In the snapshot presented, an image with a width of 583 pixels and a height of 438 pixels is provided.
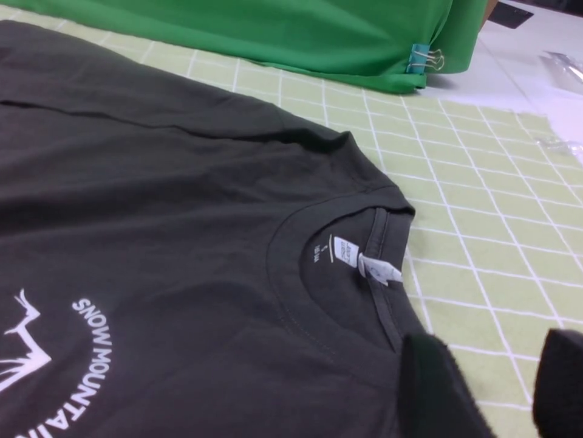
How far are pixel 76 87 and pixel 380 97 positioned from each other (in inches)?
11.74

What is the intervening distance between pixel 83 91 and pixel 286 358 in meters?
0.31

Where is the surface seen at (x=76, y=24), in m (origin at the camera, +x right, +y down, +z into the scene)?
(-0.229, -0.207, 0.594)

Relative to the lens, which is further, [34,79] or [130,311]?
[34,79]

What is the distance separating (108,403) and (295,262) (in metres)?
0.14

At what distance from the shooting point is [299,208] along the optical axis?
39.4 centimetres

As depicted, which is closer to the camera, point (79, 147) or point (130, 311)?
point (130, 311)

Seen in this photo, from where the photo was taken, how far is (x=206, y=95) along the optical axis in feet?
1.60

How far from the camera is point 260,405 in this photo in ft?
0.86

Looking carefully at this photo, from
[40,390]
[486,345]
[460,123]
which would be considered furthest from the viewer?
[460,123]

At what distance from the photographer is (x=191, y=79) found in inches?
19.73

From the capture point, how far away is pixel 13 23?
1.750 feet

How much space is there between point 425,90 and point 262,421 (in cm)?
46.0

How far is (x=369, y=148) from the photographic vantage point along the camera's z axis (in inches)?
19.36

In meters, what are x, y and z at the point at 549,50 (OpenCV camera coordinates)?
(0.375, -0.244, 0.809)

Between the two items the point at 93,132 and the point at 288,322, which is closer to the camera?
the point at 288,322

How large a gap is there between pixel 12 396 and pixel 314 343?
5.72 inches

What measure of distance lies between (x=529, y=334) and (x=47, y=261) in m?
0.29

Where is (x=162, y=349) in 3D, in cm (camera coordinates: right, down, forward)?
(-6.6, 6.7, 28.1)

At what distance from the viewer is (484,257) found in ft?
1.29

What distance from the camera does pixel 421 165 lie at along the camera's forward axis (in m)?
0.48

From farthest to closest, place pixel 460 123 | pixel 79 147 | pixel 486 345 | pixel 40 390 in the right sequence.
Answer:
pixel 460 123 > pixel 79 147 > pixel 486 345 > pixel 40 390

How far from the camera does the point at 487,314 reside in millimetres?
346
